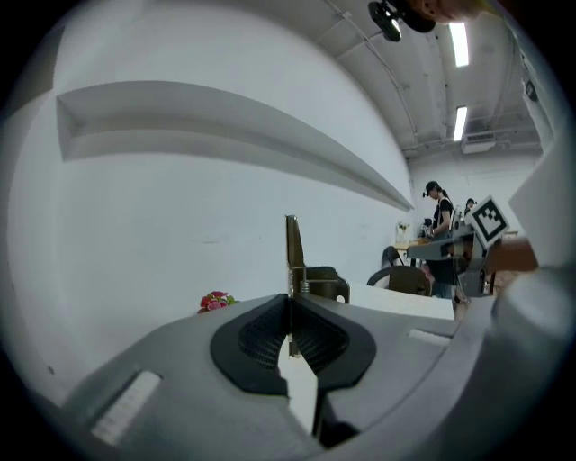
[request] Give the 3D distance separating the spot at column 229, row 171 and the spot at column 283, row 275.
A. 18.3 in B. 10.3 in
[reply] A.
[request] Tell me which of the spot at column 342, row 131 and the spot at column 229, row 171 is more distant from the lens.
A. the spot at column 229, row 171 B. the spot at column 342, row 131
[reply] B.
[request] Need depth of the spot at column 283, row 275 from the camera.
A. 22.3 in B. 39.5 in
[reply] A.
[request] Compare the depth of the spot at column 205, row 230 and the spot at column 338, row 177; which is closer to the camera?
A. the spot at column 205, row 230 B. the spot at column 338, row 177
[reply] A.
